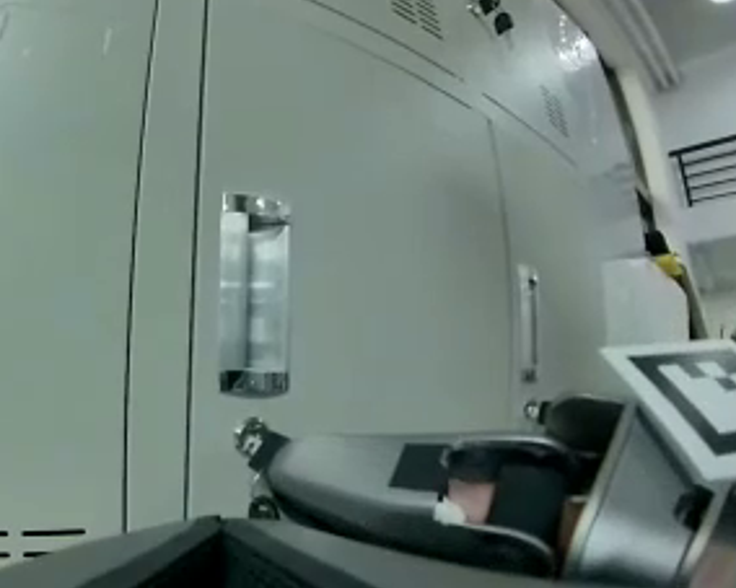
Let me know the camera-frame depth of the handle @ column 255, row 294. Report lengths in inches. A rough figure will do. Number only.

8

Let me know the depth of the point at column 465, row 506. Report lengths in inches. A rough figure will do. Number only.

4

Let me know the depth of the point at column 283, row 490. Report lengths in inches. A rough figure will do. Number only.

5

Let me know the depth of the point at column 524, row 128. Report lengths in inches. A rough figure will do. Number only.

19

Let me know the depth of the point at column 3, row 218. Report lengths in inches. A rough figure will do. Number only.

5

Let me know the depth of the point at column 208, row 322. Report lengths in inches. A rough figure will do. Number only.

7

